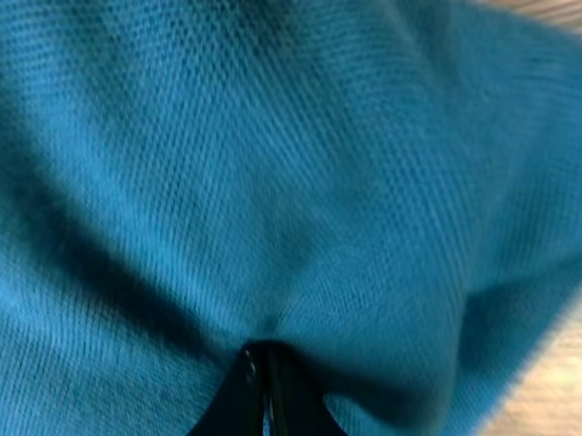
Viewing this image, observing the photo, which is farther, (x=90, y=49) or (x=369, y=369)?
(x=369, y=369)

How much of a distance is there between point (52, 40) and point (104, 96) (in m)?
0.01

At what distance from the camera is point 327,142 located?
0.08 metres

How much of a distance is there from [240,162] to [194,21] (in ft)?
0.09

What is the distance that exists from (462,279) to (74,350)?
96mm

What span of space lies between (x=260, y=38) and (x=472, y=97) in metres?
0.05

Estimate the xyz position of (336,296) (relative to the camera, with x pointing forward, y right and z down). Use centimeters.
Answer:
(9.4, 1.1, 1.9)

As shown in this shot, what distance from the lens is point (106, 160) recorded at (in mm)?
82

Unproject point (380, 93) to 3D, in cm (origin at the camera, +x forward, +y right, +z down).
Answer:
(8.1, 1.8, -2.6)

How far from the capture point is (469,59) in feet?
0.28

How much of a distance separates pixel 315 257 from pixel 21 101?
0.07m

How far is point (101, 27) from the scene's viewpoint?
0.07 metres

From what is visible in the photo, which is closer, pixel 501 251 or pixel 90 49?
pixel 90 49

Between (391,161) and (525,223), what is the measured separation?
3.7cm

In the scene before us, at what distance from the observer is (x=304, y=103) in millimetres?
80

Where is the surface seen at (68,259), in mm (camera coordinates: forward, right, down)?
(91, -53, 10)

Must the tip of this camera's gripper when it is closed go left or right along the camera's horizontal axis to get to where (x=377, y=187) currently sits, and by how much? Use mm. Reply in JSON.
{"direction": "right", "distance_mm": 23}

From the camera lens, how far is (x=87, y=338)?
9.5cm

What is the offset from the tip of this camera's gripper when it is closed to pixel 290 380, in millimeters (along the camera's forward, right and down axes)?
(-24, 4, -5)

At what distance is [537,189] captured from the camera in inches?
3.62

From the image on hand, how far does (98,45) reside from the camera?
75 millimetres

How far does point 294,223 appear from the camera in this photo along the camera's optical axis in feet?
0.29

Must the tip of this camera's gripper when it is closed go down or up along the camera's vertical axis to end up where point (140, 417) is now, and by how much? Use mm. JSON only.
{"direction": "down", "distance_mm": 18}

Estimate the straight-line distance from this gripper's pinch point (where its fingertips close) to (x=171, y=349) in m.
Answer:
0.03
